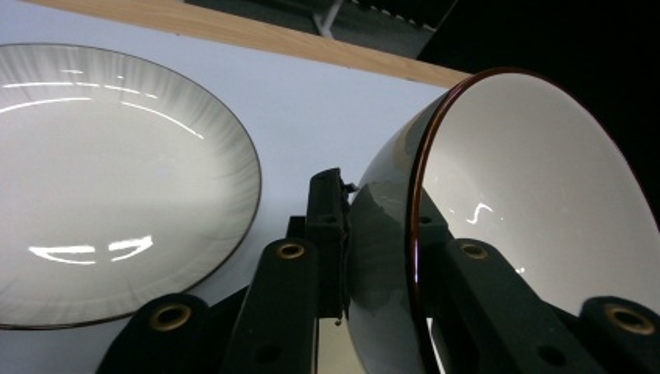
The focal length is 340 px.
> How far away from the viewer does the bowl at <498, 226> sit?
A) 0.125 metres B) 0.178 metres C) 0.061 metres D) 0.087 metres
B
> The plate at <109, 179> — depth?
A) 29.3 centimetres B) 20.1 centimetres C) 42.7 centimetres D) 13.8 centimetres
B
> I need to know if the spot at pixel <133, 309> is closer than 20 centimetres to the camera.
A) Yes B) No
A
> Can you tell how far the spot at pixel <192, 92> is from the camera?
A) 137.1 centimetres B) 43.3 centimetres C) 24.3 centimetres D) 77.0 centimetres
C
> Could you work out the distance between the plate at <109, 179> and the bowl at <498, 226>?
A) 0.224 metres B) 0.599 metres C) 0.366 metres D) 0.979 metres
A
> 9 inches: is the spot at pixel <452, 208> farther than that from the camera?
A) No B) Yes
A
